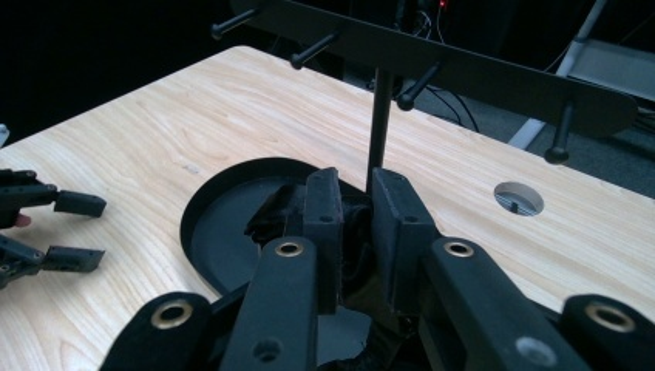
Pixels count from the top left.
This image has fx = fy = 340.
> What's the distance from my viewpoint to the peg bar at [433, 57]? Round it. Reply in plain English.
That's 18 cm.
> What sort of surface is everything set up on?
It is a light tabletop with a wood-grain pattern.
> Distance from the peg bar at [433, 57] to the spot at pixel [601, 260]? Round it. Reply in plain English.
About 27 cm, straight-line.
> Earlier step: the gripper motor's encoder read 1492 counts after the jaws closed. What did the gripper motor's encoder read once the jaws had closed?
1492 counts
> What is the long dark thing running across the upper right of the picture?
It is a dark horizontal bar with several pegs sticking out of it, held up on a post.
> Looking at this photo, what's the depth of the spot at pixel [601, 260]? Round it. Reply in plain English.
That's 30 cm.
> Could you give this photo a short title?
Robot Gripper Holding Something Dark
